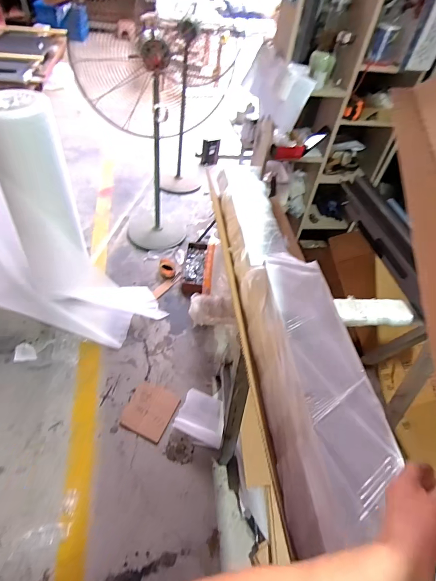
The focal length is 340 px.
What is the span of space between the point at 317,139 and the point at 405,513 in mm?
1644

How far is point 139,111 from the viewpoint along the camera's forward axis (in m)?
1.862

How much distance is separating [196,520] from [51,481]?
0.604m

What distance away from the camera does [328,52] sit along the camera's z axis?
1.425m

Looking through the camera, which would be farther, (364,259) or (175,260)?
(175,260)

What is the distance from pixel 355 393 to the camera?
0.660 meters

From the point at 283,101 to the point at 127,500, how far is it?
5.747 feet

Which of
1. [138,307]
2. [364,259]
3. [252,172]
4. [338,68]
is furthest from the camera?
[138,307]

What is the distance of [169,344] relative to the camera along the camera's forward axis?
6.295 ft

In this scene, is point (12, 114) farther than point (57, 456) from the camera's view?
No

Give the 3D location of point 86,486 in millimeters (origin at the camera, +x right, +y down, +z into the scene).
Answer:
(-540, 798, 1421)

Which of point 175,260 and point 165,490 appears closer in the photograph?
point 165,490

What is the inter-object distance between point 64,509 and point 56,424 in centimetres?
35.8

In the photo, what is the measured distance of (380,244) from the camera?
1.171 m

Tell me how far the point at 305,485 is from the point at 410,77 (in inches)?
64.74

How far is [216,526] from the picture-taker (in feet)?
4.596

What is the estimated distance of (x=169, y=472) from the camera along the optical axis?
1.492m

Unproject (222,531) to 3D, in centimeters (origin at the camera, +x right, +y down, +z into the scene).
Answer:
(1.6, 94.5, 138.7)

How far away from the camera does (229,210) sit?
1.212 meters

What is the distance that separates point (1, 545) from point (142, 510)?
0.492m

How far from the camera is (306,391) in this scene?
65.3cm

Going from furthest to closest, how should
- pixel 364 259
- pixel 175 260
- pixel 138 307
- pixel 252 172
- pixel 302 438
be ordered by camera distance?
pixel 175 260
pixel 138 307
pixel 364 259
pixel 252 172
pixel 302 438

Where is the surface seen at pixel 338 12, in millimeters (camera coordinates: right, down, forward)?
(501, -1160, 1369)
